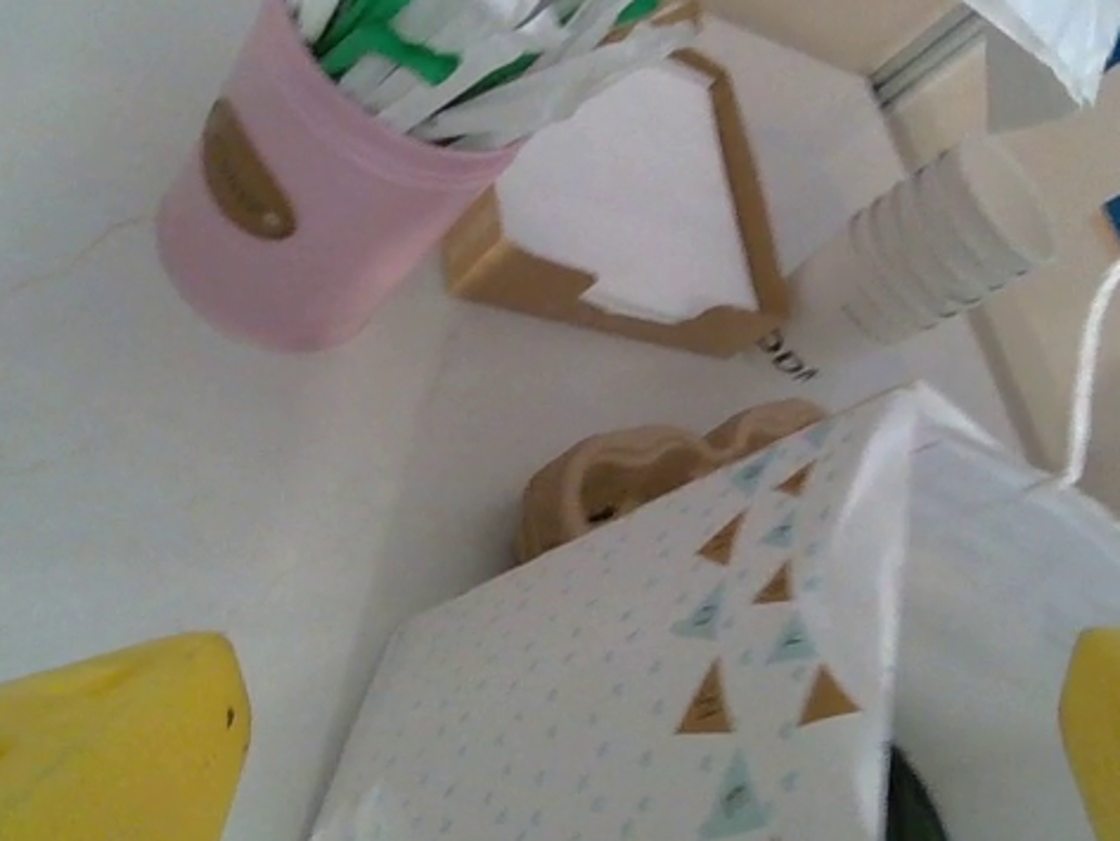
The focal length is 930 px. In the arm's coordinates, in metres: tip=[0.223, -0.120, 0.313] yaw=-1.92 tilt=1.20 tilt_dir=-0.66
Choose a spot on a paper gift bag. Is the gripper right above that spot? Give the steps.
Paper gift bag: at (654, 711)
Where the gripper would land: below the image
Offset right in the image ~ 0.074 m
Offset up in the image ~ 0.028 m
Image right, in the arm's axes = (cos(yaw), sin(yaw)) = (cos(-1.92), sin(-1.92)) = (-0.342, -0.940)
Image up, in the arm's axes = (-sin(yaw), cos(yaw)) = (0.940, -0.342)
Move = offset right * image right + offset up * image up = 0.074 * (-0.342, -0.940) + 0.028 * (0.940, -0.342) = (0.001, -0.079) m
New position = tip + move = (0.223, -0.120) + (0.001, -0.079) = (0.224, -0.199) m
Distance to move = sqrt(0.001**2 + (-0.079)**2) = 0.079 m
Lined up (within 0.02 m)? 0.079 >= 0.02, so no
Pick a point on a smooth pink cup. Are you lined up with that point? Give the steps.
Smooth pink cup: at (370, 195)
Where the gripper would land: below the image
Offset right in the image ~ 0.008 m
Offset up in the image ~ 0.208 m
Image right, in the arm's axes = (cos(yaw), sin(yaw)) = (cos(-1.92), sin(-1.92)) = (-0.342, -0.940)
Image up, in the arm's axes = (-sin(yaw), cos(yaw)) = (0.940, -0.342)
Move = offset right * image right + offset up * image up = 0.008 * (-0.342, -0.940) + 0.208 * (0.940, -0.342) = (0.193, -0.079) m
New position = tip + move = (0.223, -0.120) + (0.193, -0.079) = (0.416, -0.199) m
Distance to move = sqrt(0.193**2 + (-0.079)**2) = 0.209 m
Lined up (within 0.02 m)? 0.209 >= 0.02, so no
